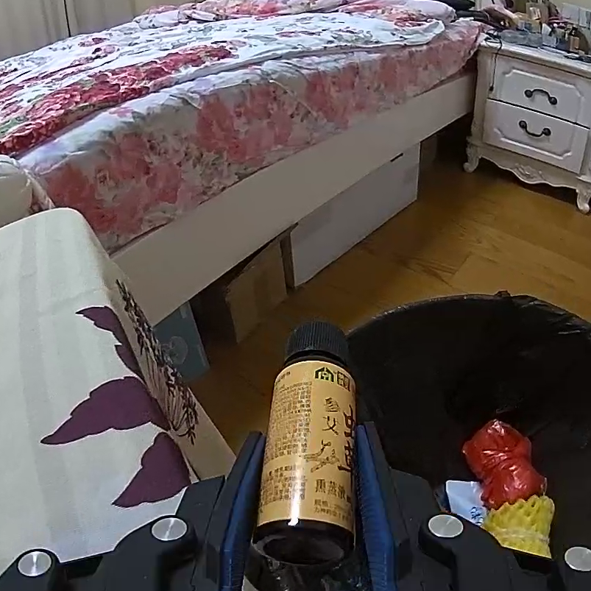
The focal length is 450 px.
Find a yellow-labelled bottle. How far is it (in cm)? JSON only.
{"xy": [305, 489], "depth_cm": 9.7}
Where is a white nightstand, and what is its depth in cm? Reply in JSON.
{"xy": [543, 107], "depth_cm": 133.6}
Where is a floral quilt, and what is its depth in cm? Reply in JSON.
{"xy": [134, 120], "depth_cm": 57.3}
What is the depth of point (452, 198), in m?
1.557
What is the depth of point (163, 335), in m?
0.875
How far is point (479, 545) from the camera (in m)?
0.069
